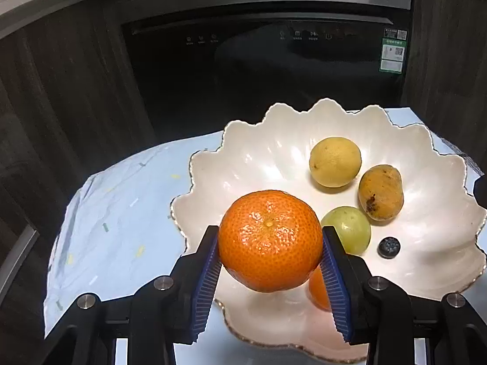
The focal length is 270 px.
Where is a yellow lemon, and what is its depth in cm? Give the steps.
Location: (335, 162)
Edge pixels: (335, 137), (335, 188)
Apparent size = 188 − 137 = 51 px
True size ≈ 5.4 cm
Depth = focal length × true size / apparent size = 270 × 5.4 / 51 = 28.6 cm
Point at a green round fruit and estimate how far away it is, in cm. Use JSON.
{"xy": [349, 229], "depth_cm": 21.0}
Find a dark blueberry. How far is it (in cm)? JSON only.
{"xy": [388, 246], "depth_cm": 22.4}
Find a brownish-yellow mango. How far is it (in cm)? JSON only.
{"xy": [381, 193], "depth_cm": 24.2}
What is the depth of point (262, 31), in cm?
44.4
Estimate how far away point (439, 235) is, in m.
0.219
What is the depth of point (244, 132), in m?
0.302
